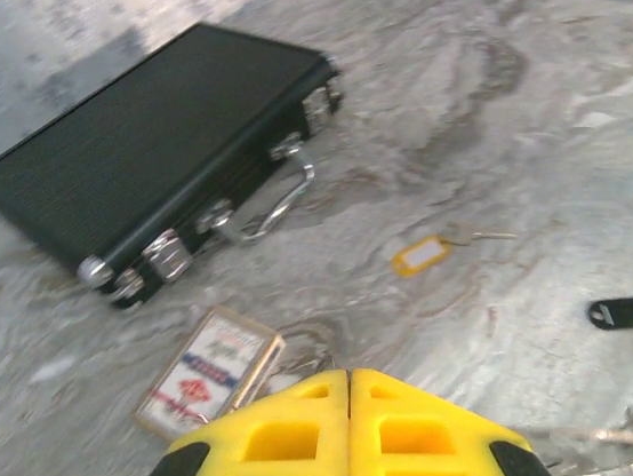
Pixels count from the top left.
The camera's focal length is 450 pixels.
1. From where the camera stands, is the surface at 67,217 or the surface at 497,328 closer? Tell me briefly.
The surface at 497,328, by the look of it.
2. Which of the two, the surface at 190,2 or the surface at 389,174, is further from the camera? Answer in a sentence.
It would be the surface at 190,2.
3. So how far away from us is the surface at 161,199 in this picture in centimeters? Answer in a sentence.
The depth is 34.1 centimetres.
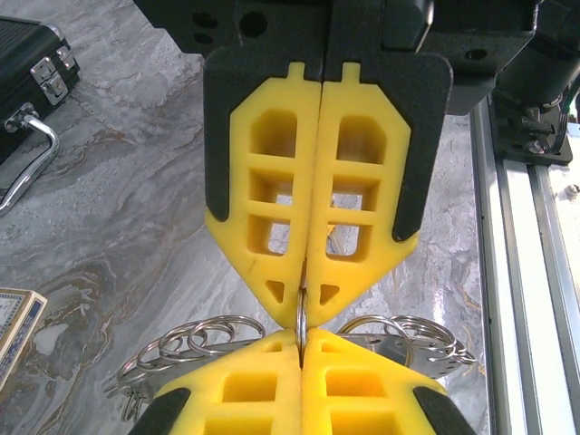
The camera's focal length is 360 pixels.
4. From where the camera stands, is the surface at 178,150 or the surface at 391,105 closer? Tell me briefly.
The surface at 391,105, by the look of it.
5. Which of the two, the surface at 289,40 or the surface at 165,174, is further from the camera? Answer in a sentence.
It would be the surface at 165,174.
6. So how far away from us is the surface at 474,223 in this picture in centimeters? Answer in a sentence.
The depth is 30.1 centimetres.
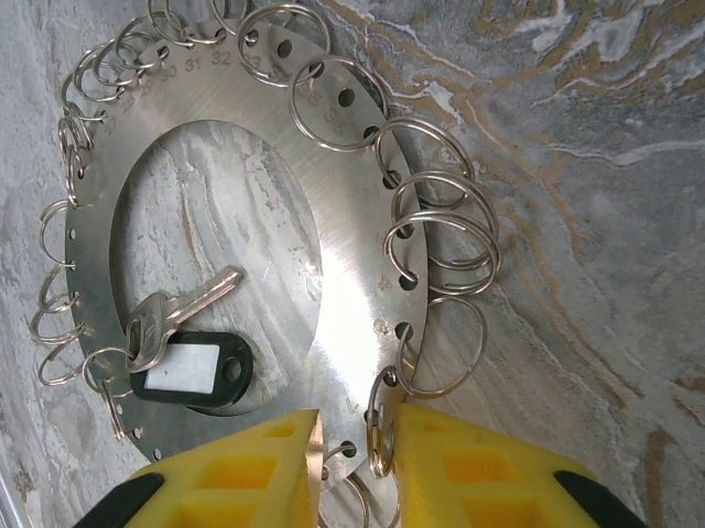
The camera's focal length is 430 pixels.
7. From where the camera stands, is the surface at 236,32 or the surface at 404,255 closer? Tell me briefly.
The surface at 404,255, by the look of it.
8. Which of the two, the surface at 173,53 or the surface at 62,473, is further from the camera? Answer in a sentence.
It would be the surface at 62,473.
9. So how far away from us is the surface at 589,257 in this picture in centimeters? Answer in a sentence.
The depth is 8.0 centimetres.
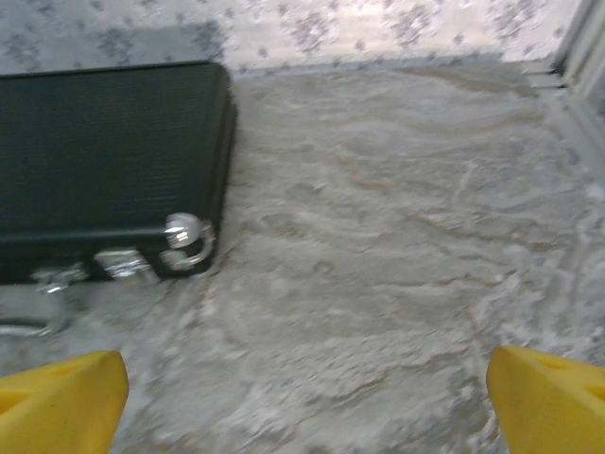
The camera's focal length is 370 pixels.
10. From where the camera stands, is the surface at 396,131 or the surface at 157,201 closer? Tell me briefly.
The surface at 157,201, by the look of it.
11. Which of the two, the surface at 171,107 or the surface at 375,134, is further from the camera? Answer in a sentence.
It would be the surface at 375,134.
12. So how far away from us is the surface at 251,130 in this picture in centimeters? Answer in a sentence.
The depth is 37.7 centimetres.
